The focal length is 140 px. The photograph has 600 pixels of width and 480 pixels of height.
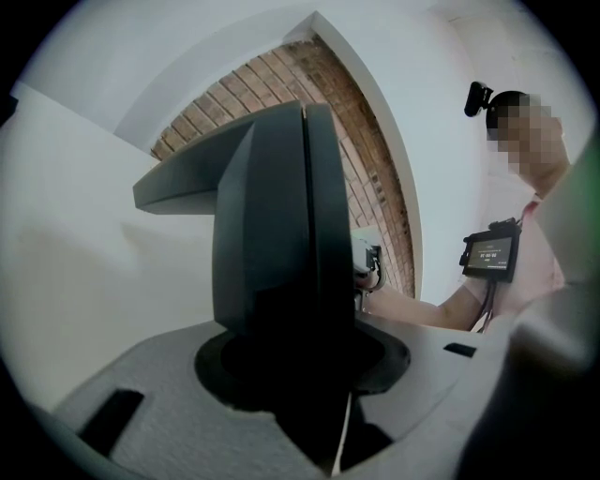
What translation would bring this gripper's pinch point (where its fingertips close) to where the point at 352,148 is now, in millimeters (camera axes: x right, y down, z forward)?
(226, -448, 431)

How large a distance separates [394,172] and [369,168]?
0.179 m

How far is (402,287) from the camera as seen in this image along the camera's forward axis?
1234 millimetres

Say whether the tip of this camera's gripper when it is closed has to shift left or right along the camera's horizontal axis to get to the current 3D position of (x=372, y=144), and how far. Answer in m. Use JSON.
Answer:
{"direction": "right", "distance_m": 0.335}

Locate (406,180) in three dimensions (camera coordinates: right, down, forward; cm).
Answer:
(52.5, -28.3, 57.1)

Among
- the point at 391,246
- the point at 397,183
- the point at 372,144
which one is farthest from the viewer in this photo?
the point at 391,246

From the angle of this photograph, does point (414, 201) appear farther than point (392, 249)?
No

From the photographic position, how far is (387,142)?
504 mm

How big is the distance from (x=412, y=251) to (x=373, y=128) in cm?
98.8

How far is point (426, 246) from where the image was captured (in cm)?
78.8

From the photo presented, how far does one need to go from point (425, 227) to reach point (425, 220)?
0.053 m

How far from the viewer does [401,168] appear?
0.546 metres

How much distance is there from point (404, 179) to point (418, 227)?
328 mm

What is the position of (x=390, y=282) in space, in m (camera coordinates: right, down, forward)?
(0.804, 0.398, 1.097)

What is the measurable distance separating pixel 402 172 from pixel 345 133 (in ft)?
1.101

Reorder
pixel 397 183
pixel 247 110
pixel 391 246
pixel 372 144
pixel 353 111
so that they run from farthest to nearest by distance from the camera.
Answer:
pixel 391 246, pixel 397 183, pixel 372 144, pixel 353 111, pixel 247 110

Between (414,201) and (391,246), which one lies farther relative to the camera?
(391,246)

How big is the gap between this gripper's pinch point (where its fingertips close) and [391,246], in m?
0.994

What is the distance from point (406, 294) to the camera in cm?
136.3

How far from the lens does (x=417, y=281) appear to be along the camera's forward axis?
3.718ft

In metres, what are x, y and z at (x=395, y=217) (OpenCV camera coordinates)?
(0.595, -0.124, 0.780)

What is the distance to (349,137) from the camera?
1.689ft

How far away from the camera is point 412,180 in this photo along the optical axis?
0.539 m

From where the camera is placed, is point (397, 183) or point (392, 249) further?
point (392, 249)

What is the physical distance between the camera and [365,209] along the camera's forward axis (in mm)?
691

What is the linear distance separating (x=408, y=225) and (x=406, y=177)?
43.0 cm
